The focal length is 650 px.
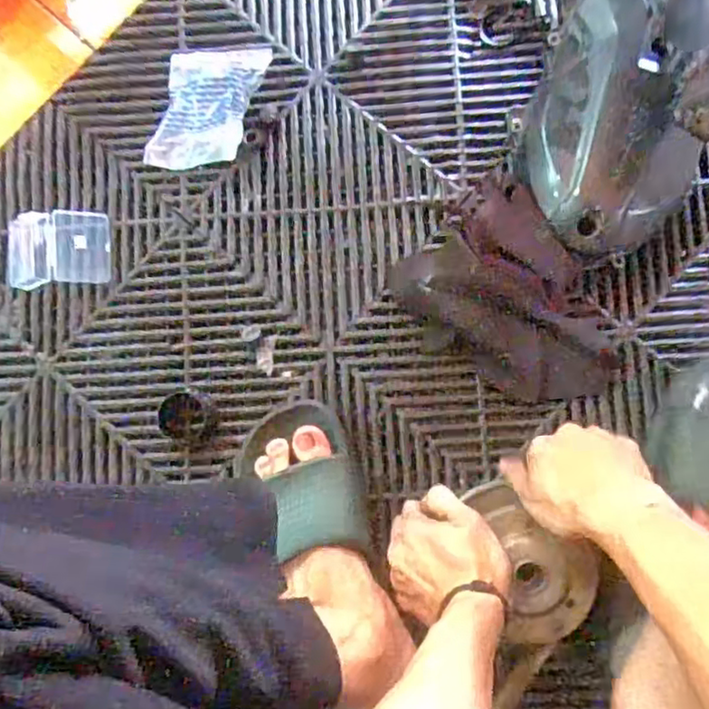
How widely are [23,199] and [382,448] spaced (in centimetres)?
44.5

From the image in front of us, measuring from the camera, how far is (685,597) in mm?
328

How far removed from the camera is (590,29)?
1.927ft

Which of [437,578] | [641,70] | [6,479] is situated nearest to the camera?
[437,578]

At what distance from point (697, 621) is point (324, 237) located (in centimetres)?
46.4

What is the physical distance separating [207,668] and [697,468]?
41.2 cm

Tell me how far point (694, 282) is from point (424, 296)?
26.0cm

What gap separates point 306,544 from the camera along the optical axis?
21.41 inches

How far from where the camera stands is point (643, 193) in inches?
21.94

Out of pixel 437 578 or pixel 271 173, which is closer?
pixel 437 578

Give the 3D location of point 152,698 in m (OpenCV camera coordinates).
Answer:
(-0.090, 0.154, 0.288)

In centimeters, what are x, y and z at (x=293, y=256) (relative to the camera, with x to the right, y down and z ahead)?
(-6.1, -9.9, 65.0)

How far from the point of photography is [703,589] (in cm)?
32.3

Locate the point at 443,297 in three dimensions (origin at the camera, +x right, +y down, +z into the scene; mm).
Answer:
(86, -55, 623)

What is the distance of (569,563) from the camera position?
517mm

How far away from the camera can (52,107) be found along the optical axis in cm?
67.4

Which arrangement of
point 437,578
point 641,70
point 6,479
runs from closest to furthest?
point 437,578, point 641,70, point 6,479

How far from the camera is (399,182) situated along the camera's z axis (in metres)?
0.646

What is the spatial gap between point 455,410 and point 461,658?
256 mm

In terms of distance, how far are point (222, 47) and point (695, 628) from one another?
0.643m

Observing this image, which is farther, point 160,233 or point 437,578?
point 160,233

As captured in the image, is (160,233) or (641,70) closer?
(641,70)

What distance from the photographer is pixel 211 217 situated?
0.657m
